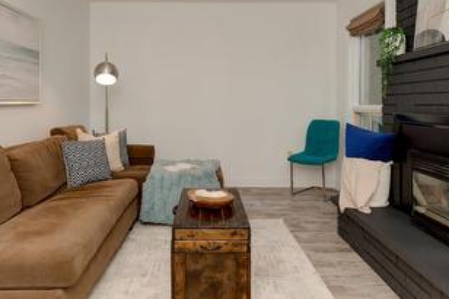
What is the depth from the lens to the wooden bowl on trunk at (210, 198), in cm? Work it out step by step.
Edge pixels: (187, 198), (233, 199)
Actual size parallel to the image plane ~ 27.8 cm
Size in pixels = sqrt((233 - 187)**2 + (199 - 198)**2) = 46 px
Focal length ~ 390 px
Depth = focal length * actual size / size in pixels = 390 * 27.8 / 46 = 235.7 cm
